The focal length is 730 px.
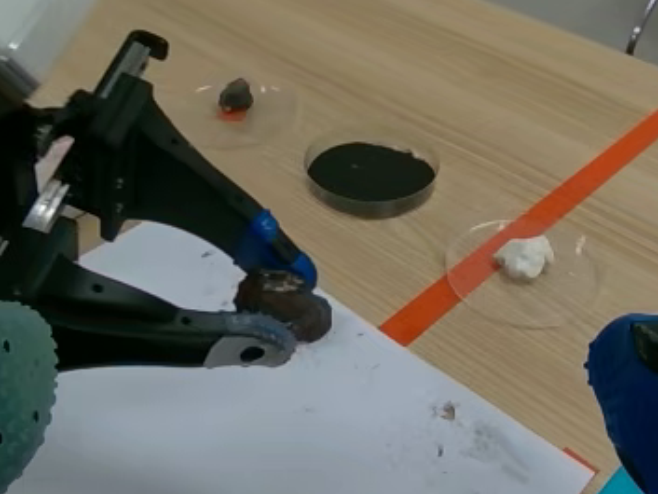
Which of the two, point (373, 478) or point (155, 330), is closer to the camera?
point (155, 330)

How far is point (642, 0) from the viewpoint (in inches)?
47.12

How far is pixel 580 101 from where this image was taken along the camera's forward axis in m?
0.57

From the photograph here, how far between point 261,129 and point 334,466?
0.936 feet

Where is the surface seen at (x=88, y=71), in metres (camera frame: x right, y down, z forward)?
(-0.188, -0.137, 0.608)

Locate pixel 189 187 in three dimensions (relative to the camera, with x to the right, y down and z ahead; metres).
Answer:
(-0.047, -0.020, 0.256)

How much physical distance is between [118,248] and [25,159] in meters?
0.23

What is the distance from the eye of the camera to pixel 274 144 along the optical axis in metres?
0.53

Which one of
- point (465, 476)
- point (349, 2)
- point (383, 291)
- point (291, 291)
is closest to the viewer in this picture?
point (291, 291)

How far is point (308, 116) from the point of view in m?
0.55

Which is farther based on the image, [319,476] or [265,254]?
[319,476]

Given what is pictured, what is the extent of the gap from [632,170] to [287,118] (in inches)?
9.82

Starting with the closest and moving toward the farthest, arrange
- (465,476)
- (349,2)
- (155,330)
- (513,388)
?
(155,330), (465,476), (513,388), (349,2)

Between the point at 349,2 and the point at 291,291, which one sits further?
the point at 349,2

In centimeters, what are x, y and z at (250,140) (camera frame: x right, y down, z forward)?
(-5.4, -7.4, 53.1)

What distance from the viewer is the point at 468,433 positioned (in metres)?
0.34

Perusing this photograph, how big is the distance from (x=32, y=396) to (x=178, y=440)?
0.24 m

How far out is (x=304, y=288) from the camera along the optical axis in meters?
0.25

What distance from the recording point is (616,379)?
10.6 centimetres

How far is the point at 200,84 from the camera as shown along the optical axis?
0.59 meters

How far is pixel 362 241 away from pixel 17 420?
349mm

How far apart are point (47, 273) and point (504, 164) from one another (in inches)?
14.21

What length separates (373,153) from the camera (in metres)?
0.51
